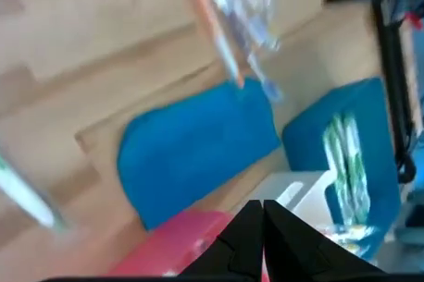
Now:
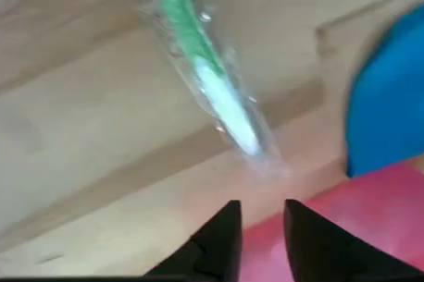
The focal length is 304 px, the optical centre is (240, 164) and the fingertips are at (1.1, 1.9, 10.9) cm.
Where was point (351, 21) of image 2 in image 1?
[97, 129]
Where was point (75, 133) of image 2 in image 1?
out of view
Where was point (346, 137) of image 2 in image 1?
[130, 201]
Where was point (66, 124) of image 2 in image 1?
out of view
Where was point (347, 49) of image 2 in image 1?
[102, 144]
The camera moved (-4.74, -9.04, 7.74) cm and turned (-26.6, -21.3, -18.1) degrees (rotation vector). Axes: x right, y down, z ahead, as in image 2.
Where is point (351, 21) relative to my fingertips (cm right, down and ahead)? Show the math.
In image 1: (97, 129)
Lens distortion: small
With the camera's turn undone = (97, 129) rotated by (26.6, 21.3, 18.1) degrees = (248, -54)
Shift in x = 248 - 351 = -103 px
Pixels from centre = 248 - 240 = 8 px
Depth = (focal length * move right - pixels from centre * move ahead) / shift = (304 * (-4.74) - 8 * 7.74) / (-103) = (-1440.96 - 61.92) / (-103) = -1502.88 / (-103) = 14.6 cm
Right of the camera = (x - centre x) * depth / focal length = (351 - 240) * 14.6 / 304 = 5.3 cm
Down from the camera = (y - centre y) * depth / focal length = (21 - 164) * 14.6 / 304 = -6.9 cm
From the fingertips = (right, down, depth) - fingertips = (5.3, -6.9, 14.6) - (1.1, 1.9, 10.9) = (4.2, -8.8, 3.7) cm
Is that point where the fingertips would close? no
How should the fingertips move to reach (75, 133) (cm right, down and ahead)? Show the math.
In image 1: out of view, so can't triangulate
Depth by eye ~ 13.4 cm
Right of the camera = (x - centre x) * depth / focal length = (75 - 240) * 13.4 / 304 = -7.3 cm
Down from the camera = (y - centre y) * depth / focal length = (133 - 164) * 13.4 / 304 = -1.4 cm
From the fingertips = (right, down, depth) - fingertips = (-7.3, -1.4, 13.4) - (1.1, 1.9, 10.9) = (-8.4, -3.3, 2.5) cm
Is that point where the fingertips would close? no
